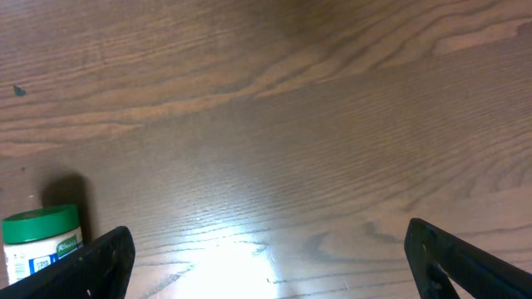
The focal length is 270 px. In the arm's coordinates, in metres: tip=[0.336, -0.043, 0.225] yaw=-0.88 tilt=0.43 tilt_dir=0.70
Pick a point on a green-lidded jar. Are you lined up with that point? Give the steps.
Green-lidded jar: at (41, 231)
Spot straight below the gripper: (264, 177)
Gap right in the picture ~ -0.229 m
Gap up in the picture ~ -0.052 m
Picture right, in the arm's axes = (cos(yaw), sin(yaw)) = (cos(-0.88), sin(-0.88)) = (0.637, -0.771)
Picture up, in the arm's axes = (-sin(yaw), cos(yaw)) = (0.771, 0.637)
Move = gap right * picture right + gap up * picture up = -0.229 * (0.637, -0.771) + (-0.052) * (0.771, 0.637) = (-0.186, 0.143) m
New position = tip + move = (0.336, -0.043) + (-0.186, 0.143) = (0.150, 0.100) m
Distance to move = sqrt((-0.186)**2 + 0.143**2) = 0.235 m
Lined up (within 0.02 m)? 0.235 >= 0.02, so no
